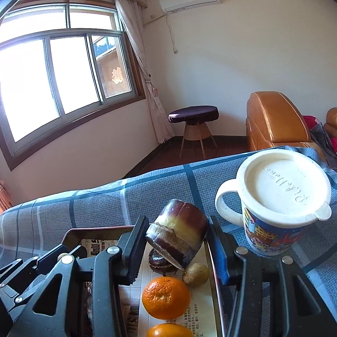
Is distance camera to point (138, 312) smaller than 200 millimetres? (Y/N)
Y.
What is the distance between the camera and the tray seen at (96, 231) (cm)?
19.0 centimetres.
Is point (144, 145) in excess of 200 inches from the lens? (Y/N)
N.
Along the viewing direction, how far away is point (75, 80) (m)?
1.220 metres.
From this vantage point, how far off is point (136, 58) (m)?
1.752 metres.
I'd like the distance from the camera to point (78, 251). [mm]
134 millimetres.
